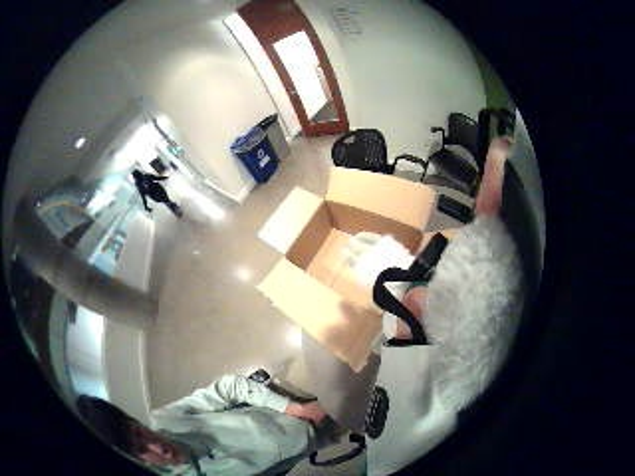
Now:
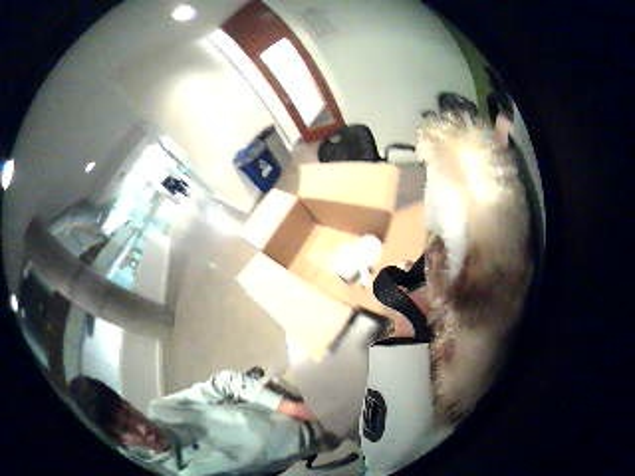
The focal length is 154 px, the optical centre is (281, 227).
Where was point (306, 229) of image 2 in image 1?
[324, 232]
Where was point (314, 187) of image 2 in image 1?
[344, 192]
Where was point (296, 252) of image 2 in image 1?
[313, 256]
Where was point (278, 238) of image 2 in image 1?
[301, 242]
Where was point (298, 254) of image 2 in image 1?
[315, 258]
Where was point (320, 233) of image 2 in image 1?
[337, 237]
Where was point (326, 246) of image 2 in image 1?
[345, 252]
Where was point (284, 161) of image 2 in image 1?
[282, 153]
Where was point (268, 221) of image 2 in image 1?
[292, 222]
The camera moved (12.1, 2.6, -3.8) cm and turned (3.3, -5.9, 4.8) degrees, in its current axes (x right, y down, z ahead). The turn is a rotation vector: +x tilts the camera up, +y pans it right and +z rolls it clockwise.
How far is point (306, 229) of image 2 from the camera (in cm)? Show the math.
In image 1: (324, 232)
Lens distortion: small
Corrected for the turn = (324, 232) rotated by (-3.3, 5.9, -4.8) degrees = (342, 237)
Disparity in x = 342 − 306 = 36 px
Pixels from centre = 342 − 281 = 61 px
Depth = (focal length × move right − pixels from centre × move ahead) / disparity = (154 × 12.1 − 61 × (-3.8)) / 36 = (1863.4 − (-231.8)) / 36 = 2095.2 / 36 = 58.2 cm
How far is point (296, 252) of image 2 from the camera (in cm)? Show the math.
In image 1: (313, 256)
Lens distortion: small
Corrected for the turn = (313, 256) rotated by (-3.3, 5.9, -4.8) degrees = (333, 263)
Disparity in x = 333 − 296 = 37 px
Pixels from centre = 333 − 281 = 52 px
Depth = (focal length × move right − pixels from centre × move ahead) / disparity = (154 × 12.1 − 52 × (-3.8)) / 37 = (1863.4 − (-197.6)) / 37 = 2061 / 37 = 55.7 cm
